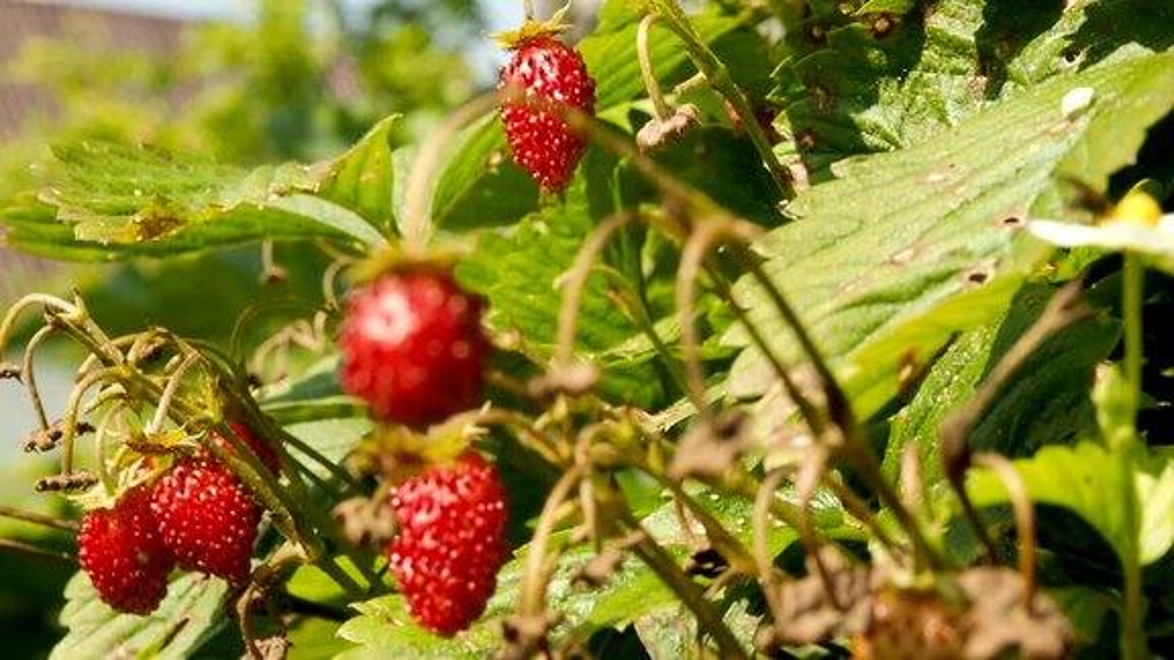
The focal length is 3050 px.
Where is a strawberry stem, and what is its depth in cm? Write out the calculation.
Location: (427, 172)
Endpoints: (406, 249), (484, 94)
Span in pixels = √((484 − 406)² + (249 − 94)²) = 174 px
Real span ≈ 1.3 cm
Depth = focal length × real span / span in pixels = 3050 × 1.3 / 174 = 22.8 cm
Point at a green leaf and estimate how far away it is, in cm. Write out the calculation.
Location: (1020, 400)
Endpoints: (885, 451), (1117, 333)
Span in pixels = √((1117 − 885)² + (451 − 333)²) = 260 px
Real span ≈ 2.6 cm
Depth = focal length × real span / span in pixels = 3050 × 2.6 / 260 = 30.5 cm
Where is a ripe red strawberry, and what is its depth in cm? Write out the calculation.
Location: (449, 542)
Endpoints: (437, 632), (461, 457)
Span in pixels = √((461 − 437)² + (632 − 457)²) = 177 px
Real span ≈ 1.6 cm
Depth = focal length × real span / span in pixels = 3050 × 1.6 / 177 = 27.6 cm
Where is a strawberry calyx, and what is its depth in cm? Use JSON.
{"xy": [402, 263], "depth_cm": 23.4}
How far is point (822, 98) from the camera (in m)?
0.359
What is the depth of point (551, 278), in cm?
39.5
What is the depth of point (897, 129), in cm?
35.2
